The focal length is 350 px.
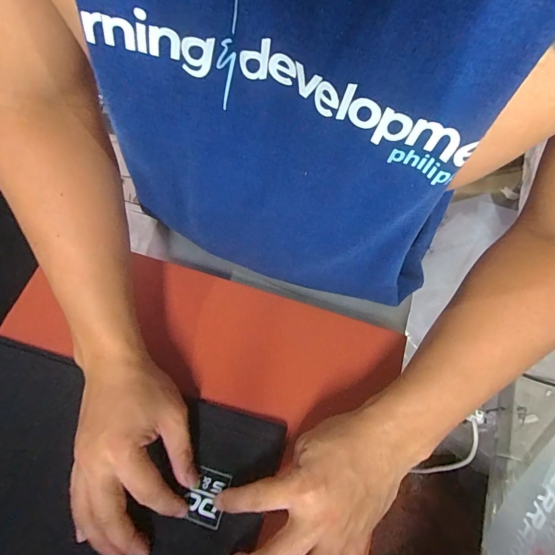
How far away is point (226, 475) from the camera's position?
307mm

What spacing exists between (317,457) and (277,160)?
21.4 cm

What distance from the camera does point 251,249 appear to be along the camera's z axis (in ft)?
1.075

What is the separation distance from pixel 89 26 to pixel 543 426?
58.4 centimetres

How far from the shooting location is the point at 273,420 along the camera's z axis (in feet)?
1.073

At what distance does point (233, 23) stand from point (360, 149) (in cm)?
8.0

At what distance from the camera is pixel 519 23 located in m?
0.120

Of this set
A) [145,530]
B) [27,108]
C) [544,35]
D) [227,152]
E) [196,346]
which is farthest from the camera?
[196,346]

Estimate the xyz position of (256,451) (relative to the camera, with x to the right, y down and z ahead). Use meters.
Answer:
(-0.019, 0.156, 0.316)

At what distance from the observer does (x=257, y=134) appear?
20.3 cm

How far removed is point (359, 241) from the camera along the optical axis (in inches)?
9.90

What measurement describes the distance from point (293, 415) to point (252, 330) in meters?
0.092

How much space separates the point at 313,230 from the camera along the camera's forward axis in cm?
25.6

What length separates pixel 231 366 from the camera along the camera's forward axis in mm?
348

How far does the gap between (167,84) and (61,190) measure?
0.448ft

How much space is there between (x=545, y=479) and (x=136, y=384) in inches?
18.14

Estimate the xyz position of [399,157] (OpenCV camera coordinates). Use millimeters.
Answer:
(60, -60, 176)

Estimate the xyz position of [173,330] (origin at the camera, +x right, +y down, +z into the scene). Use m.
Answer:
(-0.104, 0.053, 0.354)

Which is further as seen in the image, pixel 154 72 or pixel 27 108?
pixel 27 108

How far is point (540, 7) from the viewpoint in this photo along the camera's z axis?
11.5 cm

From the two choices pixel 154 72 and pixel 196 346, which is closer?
pixel 154 72

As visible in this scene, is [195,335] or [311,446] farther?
[195,335]

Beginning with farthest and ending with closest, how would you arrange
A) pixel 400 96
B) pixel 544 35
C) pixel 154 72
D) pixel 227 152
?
pixel 227 152, pixel 154 72, pixel 400 96, pixel 544 35
